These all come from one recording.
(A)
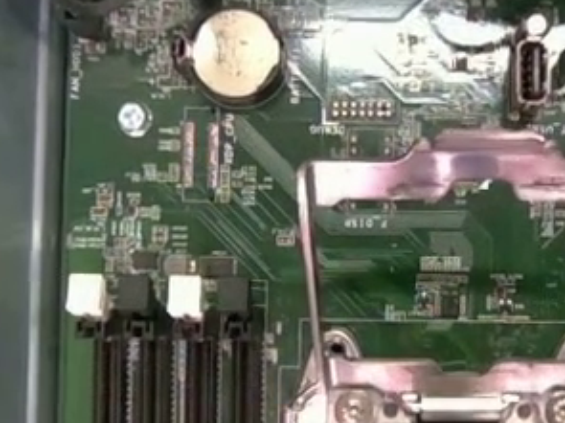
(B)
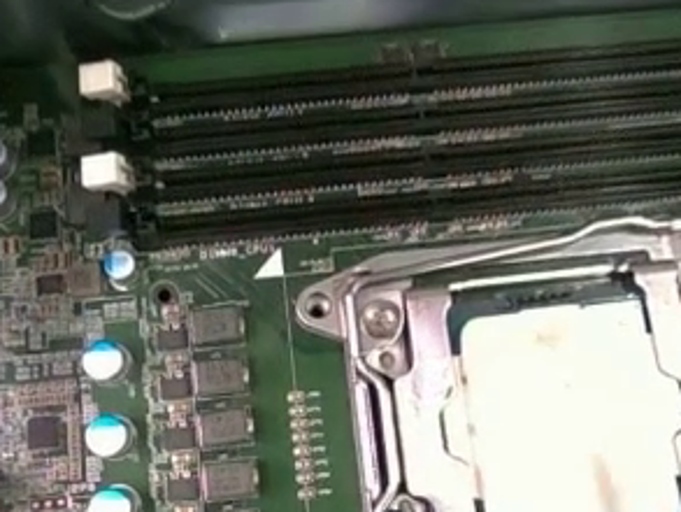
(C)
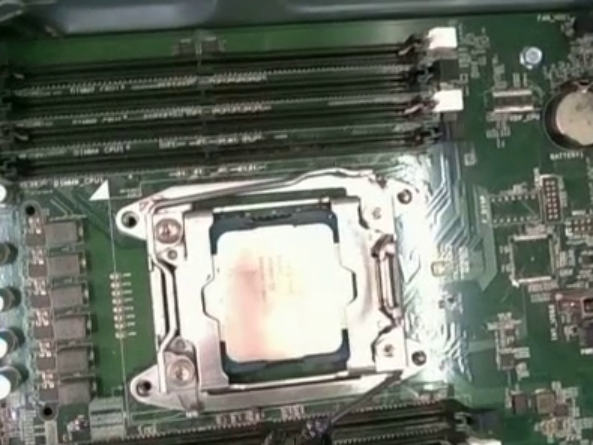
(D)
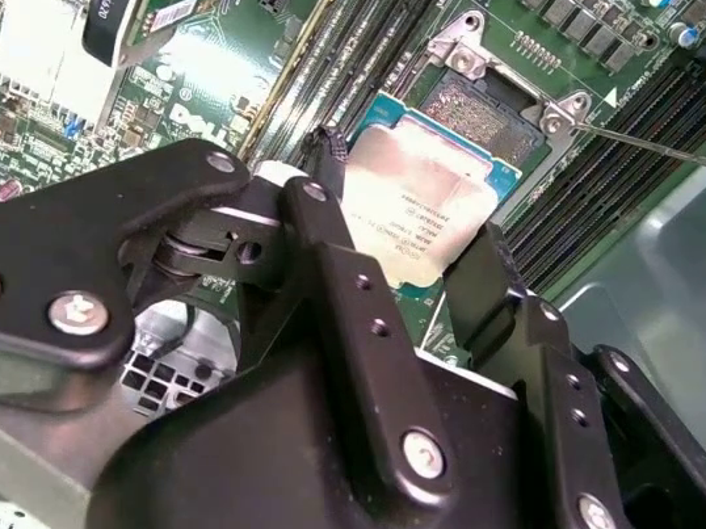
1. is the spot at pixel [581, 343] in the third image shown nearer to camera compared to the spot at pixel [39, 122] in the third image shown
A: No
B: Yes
A
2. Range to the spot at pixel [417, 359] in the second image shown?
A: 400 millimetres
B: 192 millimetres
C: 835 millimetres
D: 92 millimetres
B
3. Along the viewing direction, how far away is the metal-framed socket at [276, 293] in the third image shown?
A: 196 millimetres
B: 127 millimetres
A
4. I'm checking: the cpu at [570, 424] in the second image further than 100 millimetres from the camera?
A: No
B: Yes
B
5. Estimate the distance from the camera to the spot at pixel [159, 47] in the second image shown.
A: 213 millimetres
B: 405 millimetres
A
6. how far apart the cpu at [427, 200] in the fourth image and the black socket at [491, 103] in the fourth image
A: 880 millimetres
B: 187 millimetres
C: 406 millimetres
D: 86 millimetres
D
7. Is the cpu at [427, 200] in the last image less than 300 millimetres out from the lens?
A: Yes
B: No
A
